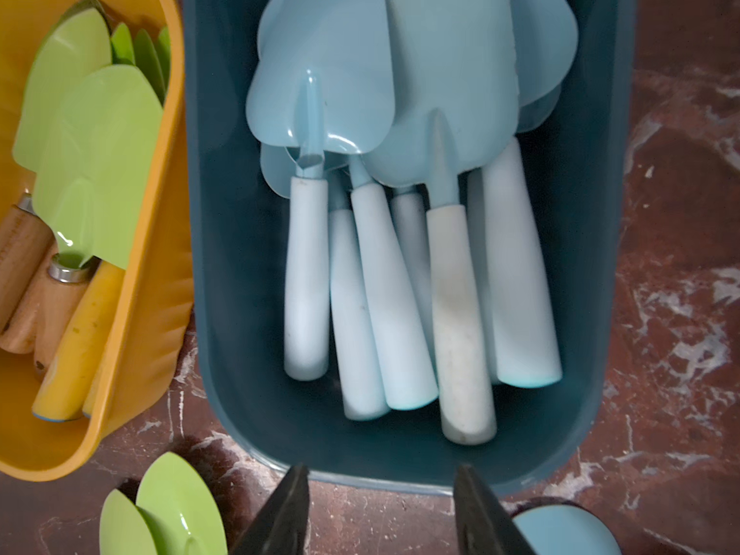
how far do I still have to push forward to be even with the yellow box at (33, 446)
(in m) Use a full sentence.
The forward distance from the fingertips along the approach axis to the yellow box at (33, 446) is 0.062 meters.
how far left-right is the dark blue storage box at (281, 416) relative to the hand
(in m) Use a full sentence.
The lateral move that lines the hand up with the dark blue storage box at (281, 416) is 0.051 meters to the left.
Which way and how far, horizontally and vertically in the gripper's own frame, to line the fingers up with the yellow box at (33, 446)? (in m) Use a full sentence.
The alignment correction needed for the yellow box at (33, 446) in the gripper's own frame is 0.196 meters to the left and 0.066 meters down.
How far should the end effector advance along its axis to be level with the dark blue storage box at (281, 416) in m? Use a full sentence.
Along the gripper's pointing direction, the dark blue storage box at (281, 416) lies ahead of the fingertips by 0.057 meters.
